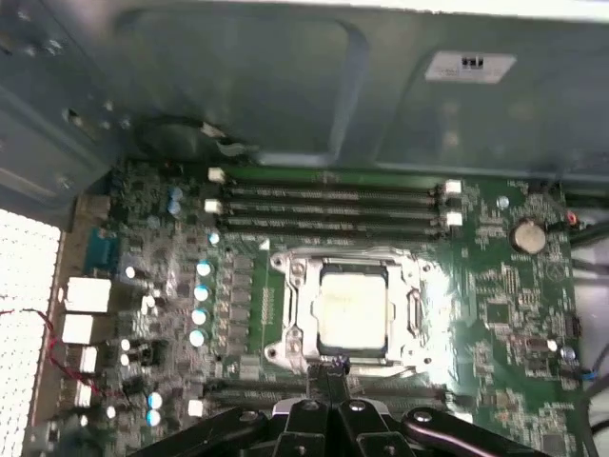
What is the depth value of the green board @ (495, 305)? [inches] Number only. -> 9.4
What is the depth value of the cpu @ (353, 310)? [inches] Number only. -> 9.0
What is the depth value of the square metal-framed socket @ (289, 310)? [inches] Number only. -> 9.2
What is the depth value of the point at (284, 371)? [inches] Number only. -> 8.9
